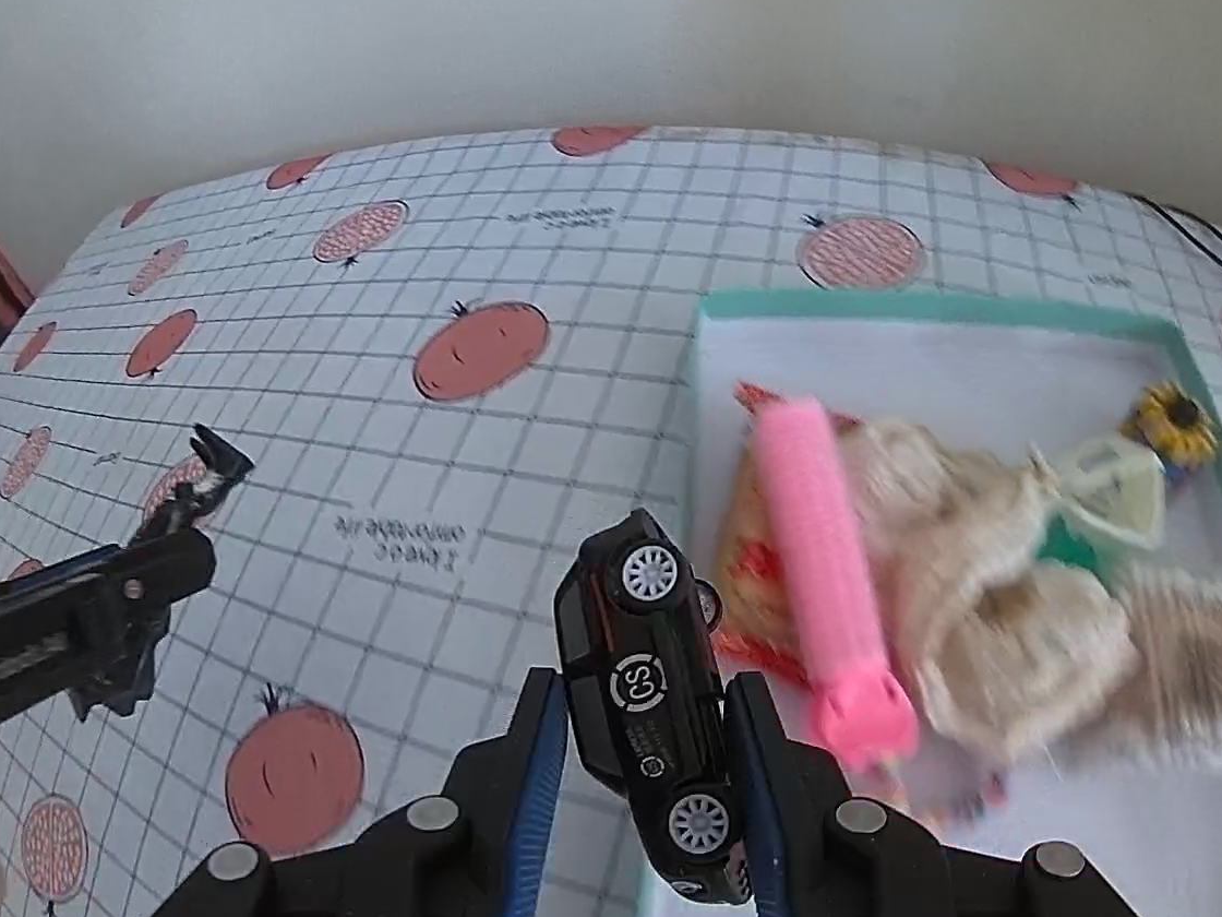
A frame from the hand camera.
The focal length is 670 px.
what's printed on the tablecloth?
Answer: It has a dark grid on white with reddish-pink cartoon fruits and bits of lettering.
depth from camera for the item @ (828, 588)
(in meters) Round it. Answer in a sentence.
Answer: Its depth is about 0.18 m.
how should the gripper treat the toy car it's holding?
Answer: Keep a steady, moderate grip on its body.
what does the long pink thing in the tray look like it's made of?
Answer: It looks like plastic, though it's blurred.
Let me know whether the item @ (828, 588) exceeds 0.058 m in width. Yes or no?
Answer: No
